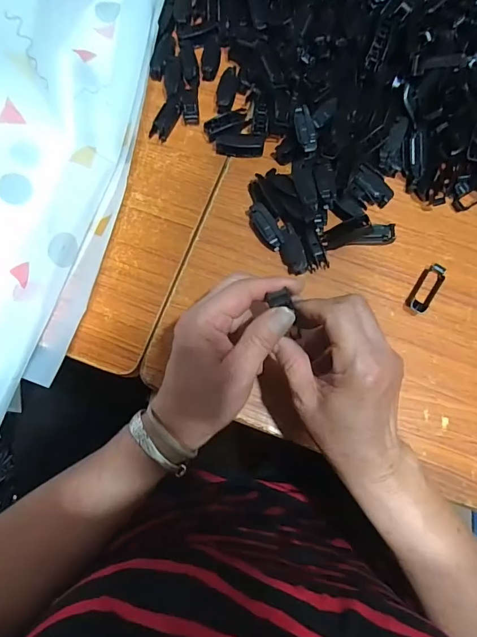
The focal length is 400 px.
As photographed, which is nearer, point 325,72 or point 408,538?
point 408,538

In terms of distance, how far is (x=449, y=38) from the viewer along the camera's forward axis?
38.6 cm

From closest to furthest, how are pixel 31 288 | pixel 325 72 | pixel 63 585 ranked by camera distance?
1. pixel 63 585
2. pixel 31 288
3. pixel 325 72

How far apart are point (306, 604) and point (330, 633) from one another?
0.018 m

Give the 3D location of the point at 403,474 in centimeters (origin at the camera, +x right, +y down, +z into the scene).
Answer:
(11.3, 10.8, 27.2)

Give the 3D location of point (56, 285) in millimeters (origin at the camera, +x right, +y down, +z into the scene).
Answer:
(-168, -30, 363)

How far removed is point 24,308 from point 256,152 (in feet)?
0.897

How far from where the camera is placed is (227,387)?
0.860ft

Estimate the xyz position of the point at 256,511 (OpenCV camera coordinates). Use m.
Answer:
(0.017, 0.181, 0.371)

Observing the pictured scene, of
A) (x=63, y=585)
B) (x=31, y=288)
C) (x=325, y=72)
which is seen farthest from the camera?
(x=325, y=72)

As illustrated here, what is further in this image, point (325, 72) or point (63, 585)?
point (325, 72)

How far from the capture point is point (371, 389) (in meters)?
0.251

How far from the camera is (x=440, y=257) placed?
1.285ft

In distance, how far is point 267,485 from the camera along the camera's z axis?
43.6 cm

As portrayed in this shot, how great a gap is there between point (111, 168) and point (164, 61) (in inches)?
5.30

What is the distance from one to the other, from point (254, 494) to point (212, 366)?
205 mm

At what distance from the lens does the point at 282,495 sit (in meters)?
0.418

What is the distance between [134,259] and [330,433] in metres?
0.247

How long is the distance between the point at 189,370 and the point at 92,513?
0.374 ft

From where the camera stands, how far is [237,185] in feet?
1.333

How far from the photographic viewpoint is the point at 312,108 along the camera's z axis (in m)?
0.405

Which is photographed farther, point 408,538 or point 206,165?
point 206,165

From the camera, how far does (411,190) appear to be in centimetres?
41.0
